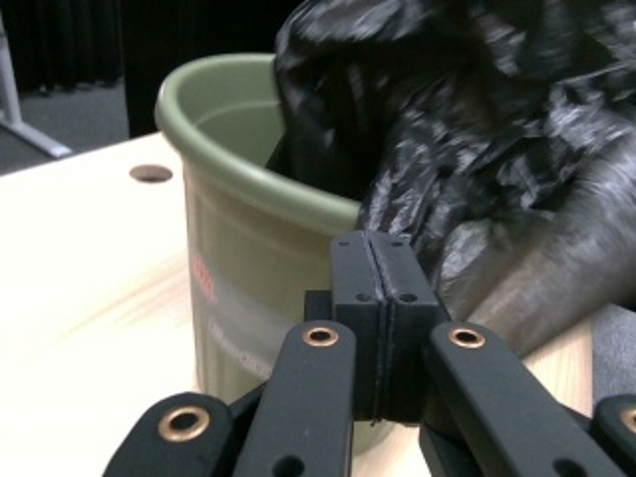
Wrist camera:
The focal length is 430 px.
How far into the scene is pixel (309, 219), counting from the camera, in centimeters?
15.1
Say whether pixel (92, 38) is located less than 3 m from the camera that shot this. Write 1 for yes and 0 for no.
1
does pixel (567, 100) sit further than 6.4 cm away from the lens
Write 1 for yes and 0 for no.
1
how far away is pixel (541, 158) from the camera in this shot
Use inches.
6.2
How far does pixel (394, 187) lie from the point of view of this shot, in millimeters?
156
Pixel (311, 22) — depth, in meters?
0.181
